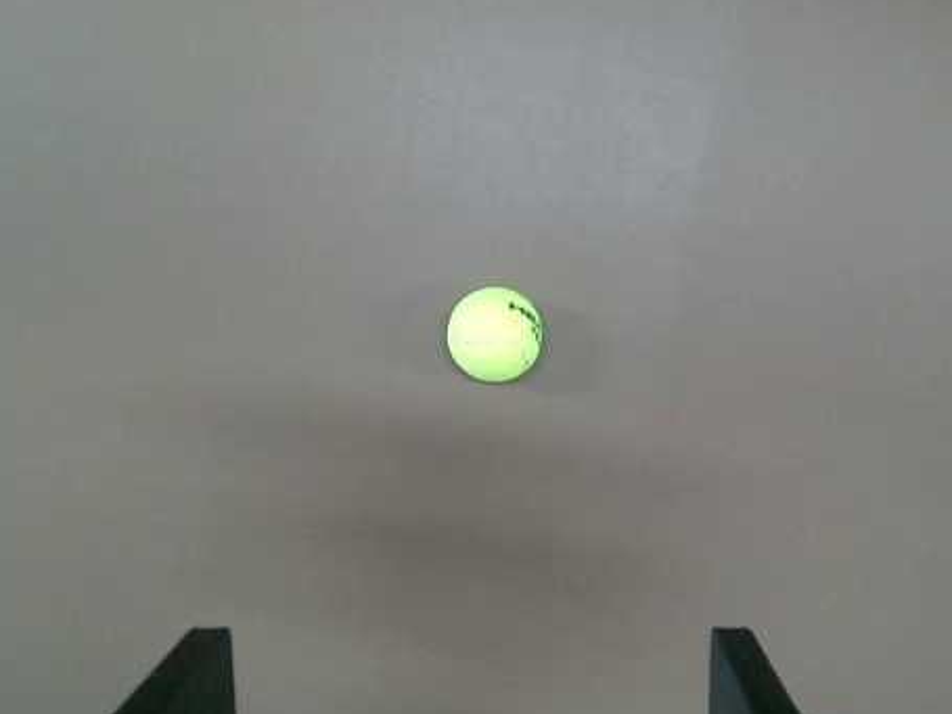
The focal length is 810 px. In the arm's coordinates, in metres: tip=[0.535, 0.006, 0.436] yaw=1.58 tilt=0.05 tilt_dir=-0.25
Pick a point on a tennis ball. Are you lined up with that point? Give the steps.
Tennis ball: at (492, 333)
Going straight down, the gripper lands at: (517, 349)
Offset right in the image ≈ -0.017 m
Offset up in the image ≈ 0.011 m
Image right, in the arm's axes = (cos(yaw), sin(yaw)) = (cos(1.58), sin(1.58)) = (-0.009, 1.000)
Image up, in the arm's axes = (-sin(yaw), cos(yaw)) = (-1.000, -0.009)
Move = offset right · image right + offset up · image up = -0.017 · (-0.009, 1.000) + 0.011 · (-1.000, -0.009) = (-0.011, -0.017) m
Target = tip + move = (0.535, 0.006) + (-0.011, -0.017) = (0.524, -0.011) m
Length of the move = √((-0.011)² + (-0.017)²) = 0.02025 m
Lined up (within 0.02 m)? 0.02025 ≥ 0.02, so no
